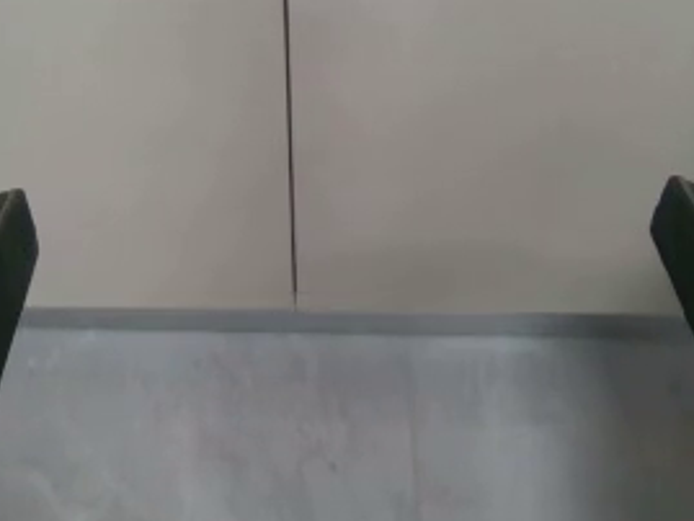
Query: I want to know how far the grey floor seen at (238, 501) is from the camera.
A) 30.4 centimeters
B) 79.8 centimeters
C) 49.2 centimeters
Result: B
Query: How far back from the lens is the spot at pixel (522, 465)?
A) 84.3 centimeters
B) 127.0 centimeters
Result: A
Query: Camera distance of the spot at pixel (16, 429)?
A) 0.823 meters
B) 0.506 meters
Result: A
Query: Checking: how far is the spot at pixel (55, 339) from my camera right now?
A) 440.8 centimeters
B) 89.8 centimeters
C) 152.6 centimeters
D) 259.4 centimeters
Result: B
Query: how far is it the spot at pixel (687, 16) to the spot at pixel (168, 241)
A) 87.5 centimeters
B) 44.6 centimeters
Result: B
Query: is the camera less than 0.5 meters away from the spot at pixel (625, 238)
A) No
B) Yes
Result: A
